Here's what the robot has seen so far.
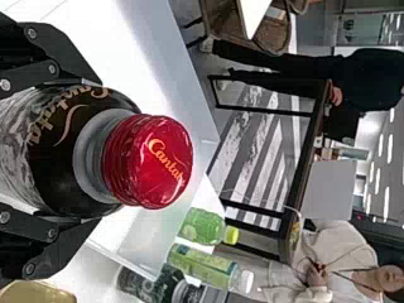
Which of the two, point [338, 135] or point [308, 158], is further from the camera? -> point [338, 135]
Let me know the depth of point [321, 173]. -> 1.46 meters
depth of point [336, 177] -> 1.37 meters
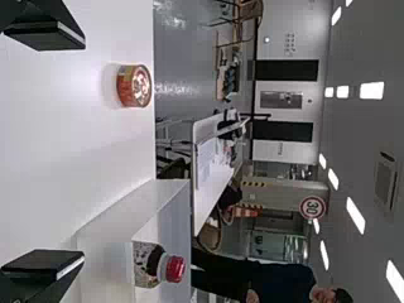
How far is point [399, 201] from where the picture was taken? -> 3.55 meters
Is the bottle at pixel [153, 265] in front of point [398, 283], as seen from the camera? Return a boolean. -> true
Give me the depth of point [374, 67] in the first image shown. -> 1.75 meters
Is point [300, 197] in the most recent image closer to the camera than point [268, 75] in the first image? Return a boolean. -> false
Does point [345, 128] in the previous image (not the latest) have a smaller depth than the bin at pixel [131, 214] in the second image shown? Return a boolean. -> false
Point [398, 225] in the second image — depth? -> 3.55 meters
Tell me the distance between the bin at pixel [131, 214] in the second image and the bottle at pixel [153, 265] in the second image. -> 0.09 meters
